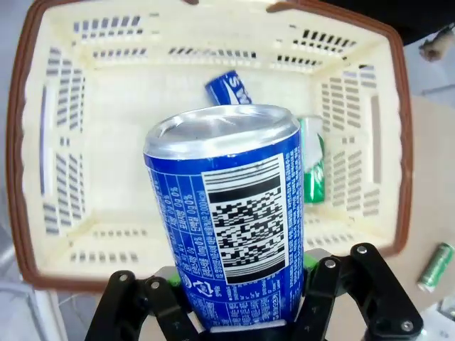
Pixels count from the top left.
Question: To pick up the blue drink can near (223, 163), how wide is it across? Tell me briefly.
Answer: Best guess: 5 cm.

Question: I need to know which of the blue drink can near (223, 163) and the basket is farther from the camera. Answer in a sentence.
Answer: The more distant is the basket.

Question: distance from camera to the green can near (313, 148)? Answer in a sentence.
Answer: Its depth is about 37 cm.

